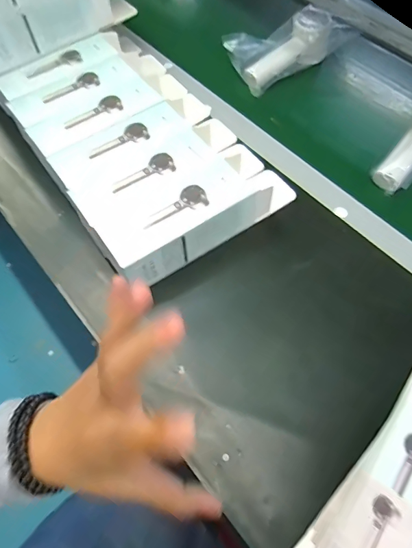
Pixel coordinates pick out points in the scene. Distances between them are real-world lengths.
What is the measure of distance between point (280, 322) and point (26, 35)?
0.48 m

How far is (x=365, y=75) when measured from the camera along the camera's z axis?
2.061 feet

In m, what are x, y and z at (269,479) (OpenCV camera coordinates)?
(0.054, 0.175, 0.338)

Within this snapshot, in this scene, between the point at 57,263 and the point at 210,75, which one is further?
the point at 210,75

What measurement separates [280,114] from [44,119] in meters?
0.32

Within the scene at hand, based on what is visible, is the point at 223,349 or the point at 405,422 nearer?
the point at 405,422

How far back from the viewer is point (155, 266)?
41.0cm

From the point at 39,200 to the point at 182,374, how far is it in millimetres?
281

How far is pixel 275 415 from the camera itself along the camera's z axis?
0.37 metres

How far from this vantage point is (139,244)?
0.39m

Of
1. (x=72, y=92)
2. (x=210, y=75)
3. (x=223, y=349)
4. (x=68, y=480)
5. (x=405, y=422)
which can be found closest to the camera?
(x=68, y=480)

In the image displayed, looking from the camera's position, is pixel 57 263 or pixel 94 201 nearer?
pixel 94 201

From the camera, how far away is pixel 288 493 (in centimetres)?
32.9

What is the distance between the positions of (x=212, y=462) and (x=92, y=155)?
341 millimetres

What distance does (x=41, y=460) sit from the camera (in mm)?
234

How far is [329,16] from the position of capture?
601 millimetres

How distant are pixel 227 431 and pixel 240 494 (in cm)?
5.1

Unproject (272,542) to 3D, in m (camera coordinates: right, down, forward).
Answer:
(0.052, 0.210, 0.309)

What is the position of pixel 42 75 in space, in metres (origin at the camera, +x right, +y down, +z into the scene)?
(-0.213, -0.259, 0.528)

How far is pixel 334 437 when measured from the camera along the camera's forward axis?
34.9cm

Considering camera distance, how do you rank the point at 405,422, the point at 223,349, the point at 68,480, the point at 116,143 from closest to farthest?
1. the point at 68,480
2. the point at 405,422
3. the point at 223,349
4. the point at 116,143

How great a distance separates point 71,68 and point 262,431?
0.50 m

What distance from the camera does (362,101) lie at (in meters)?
0.61
